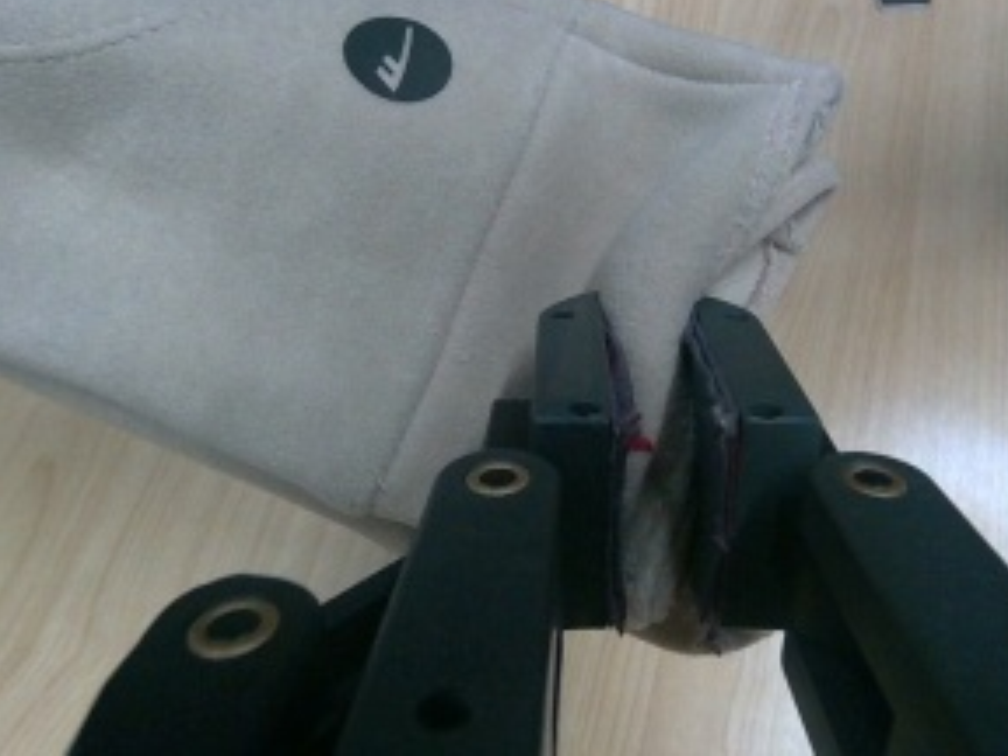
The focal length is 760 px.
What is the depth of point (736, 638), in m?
0.09
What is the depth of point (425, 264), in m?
0.12
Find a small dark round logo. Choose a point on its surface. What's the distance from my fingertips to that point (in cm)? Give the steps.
Where the fingertips would meet: pixel (635, 386), depth ≈ 11.4 cm
Small dark round logo: pixel (397, 54), depth ≈ 14.8 cm
Ahead = object depth - fingertip depth = 14.8 - 11.4 = 3.4 cm
Right of the fingertips ≈ -4.3 cm
Down from the fingertips ≈ -6.2 cm
Distance = sqrt(ahead^2 + right^2 + down^2) = sqrt(3.4^2 + (-4.3)^2 + (-6.2)^2) = 8.3 cm
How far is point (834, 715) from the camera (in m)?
0.07
